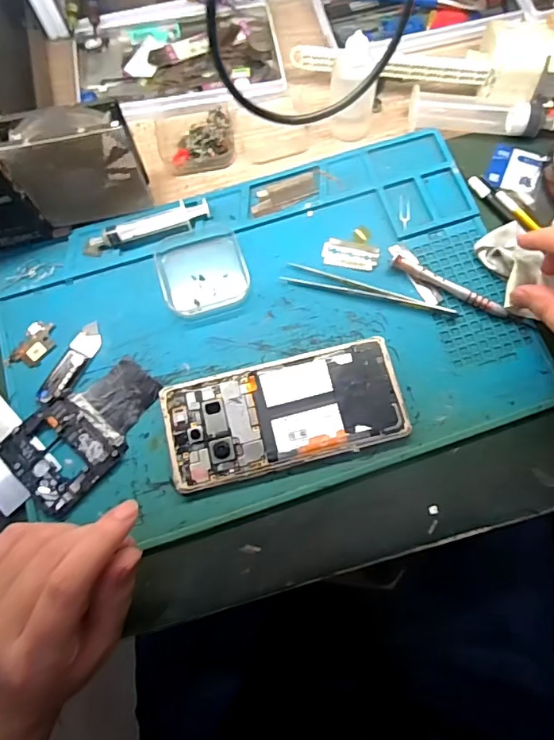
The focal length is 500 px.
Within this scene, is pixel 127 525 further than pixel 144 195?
No

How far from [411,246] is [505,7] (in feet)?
0.850

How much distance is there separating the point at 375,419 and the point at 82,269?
0.250 m

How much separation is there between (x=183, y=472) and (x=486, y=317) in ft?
0.803

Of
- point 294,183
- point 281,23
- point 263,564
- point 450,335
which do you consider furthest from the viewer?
point 281,23

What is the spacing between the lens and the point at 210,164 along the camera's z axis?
41.7cm

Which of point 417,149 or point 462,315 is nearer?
point 462,315

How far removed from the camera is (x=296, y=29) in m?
0.452

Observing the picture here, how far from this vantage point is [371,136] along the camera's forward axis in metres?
0.425

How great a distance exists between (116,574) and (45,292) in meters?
0.231

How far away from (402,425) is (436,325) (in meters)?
0.083

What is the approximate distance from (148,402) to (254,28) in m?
0.357

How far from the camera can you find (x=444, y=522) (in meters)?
0.323

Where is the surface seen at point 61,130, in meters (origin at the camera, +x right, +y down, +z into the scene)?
(-0.135, -0.151, 0.325)

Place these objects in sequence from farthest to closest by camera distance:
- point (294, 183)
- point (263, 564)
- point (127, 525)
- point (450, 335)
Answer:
point (294, 183) → point (450, 335) → point (263, 564) → point (127, 525)

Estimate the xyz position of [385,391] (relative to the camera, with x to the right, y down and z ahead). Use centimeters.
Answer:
(7.6, 1.5, 34.2)

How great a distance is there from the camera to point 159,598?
31.4 centimetres

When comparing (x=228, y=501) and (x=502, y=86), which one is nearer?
(x=228, y=501)

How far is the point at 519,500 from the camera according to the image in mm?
323

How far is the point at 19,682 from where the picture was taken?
234 mm

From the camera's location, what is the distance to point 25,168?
0.335 meters

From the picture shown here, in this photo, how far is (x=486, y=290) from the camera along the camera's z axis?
368 mm

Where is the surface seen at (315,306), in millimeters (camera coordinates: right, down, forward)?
(29, -48, 373)
